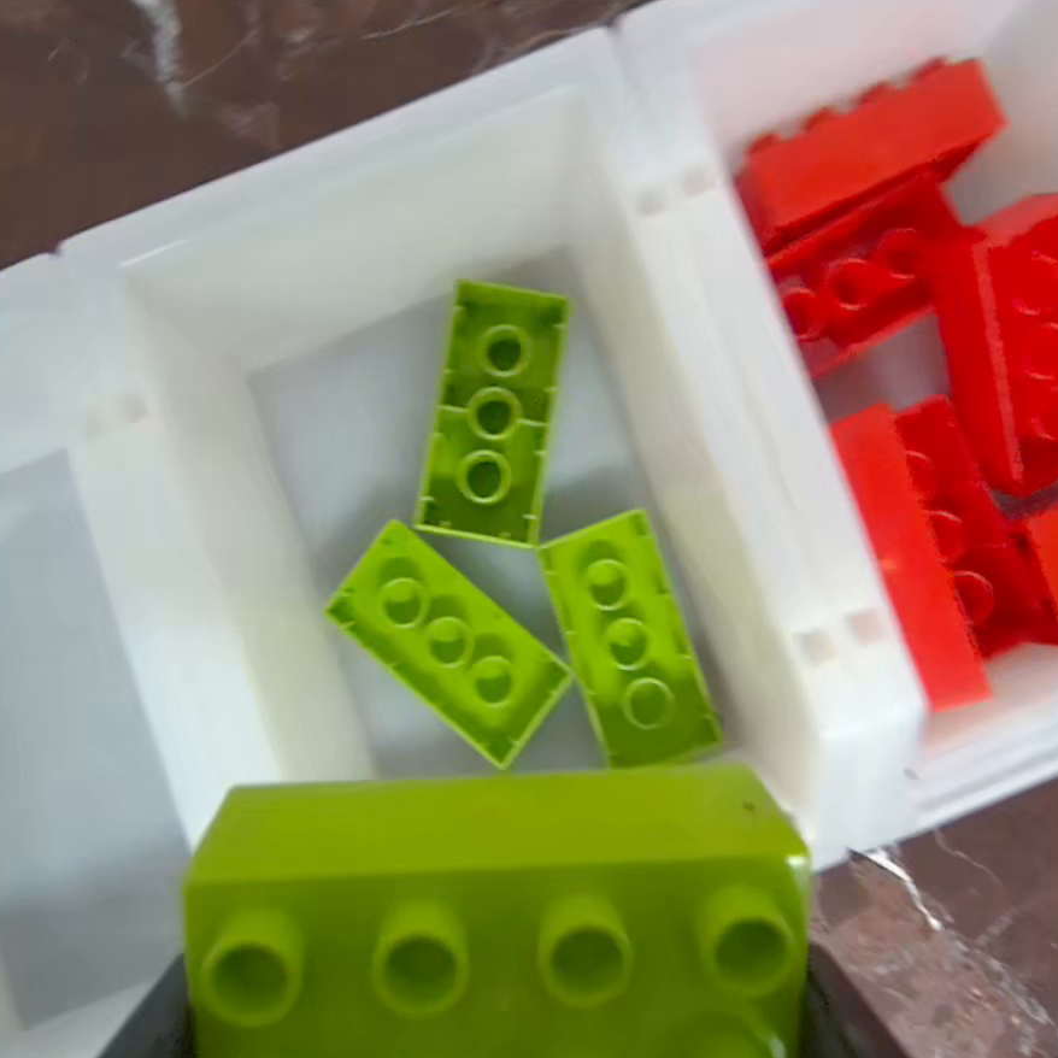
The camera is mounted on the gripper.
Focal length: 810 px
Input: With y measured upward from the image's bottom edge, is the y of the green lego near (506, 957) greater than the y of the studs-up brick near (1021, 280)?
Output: No
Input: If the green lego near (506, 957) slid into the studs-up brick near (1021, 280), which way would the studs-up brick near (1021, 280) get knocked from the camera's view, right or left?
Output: Right
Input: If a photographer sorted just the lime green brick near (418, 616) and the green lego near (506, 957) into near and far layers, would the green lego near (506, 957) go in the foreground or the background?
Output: The foreground
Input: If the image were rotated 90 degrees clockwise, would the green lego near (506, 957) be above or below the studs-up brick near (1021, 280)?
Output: Above
